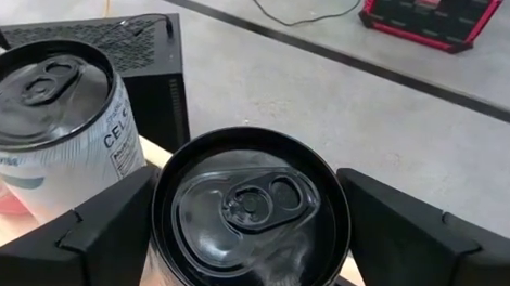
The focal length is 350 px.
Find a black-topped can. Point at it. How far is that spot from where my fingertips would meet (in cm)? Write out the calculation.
Where the fingertips would meet: at (249, 183), depth ≈ 10.9 cm
Black-topped can: at (252, 215), depth ≈ 9.3 cm
Ahead = object depth − fingertip depth = 9.3 − 10.9 = -1.6 cm
Right of the fingertips ≈ -0.1 cm
Down from the fingertips ≈ 0.6 cm
Straight-line distance = √(ahead² + right² + down²) = √((-1.6)² + (-0.1)² + 0.6²) = 1.7 cm
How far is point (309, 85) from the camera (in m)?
1.577
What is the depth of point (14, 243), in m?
0.062
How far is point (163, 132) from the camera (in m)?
0.988
